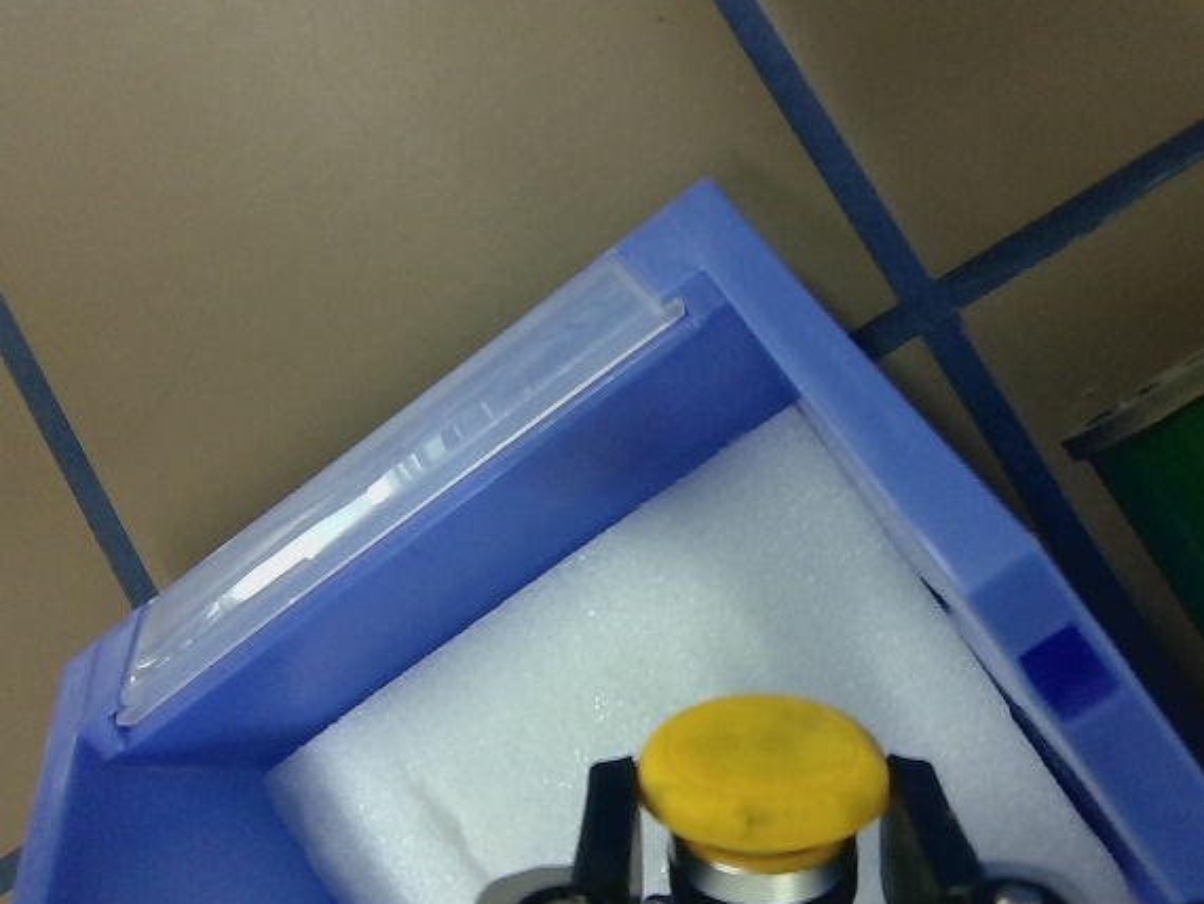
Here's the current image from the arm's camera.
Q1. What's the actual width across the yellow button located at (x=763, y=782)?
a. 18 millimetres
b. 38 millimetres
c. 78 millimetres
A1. b.

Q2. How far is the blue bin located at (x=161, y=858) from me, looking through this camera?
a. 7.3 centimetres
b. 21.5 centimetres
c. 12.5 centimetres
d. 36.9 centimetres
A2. b.

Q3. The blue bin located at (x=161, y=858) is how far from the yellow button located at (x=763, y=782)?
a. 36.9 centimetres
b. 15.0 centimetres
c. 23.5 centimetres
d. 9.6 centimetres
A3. b.

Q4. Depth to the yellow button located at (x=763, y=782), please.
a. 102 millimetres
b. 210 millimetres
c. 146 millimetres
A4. c.

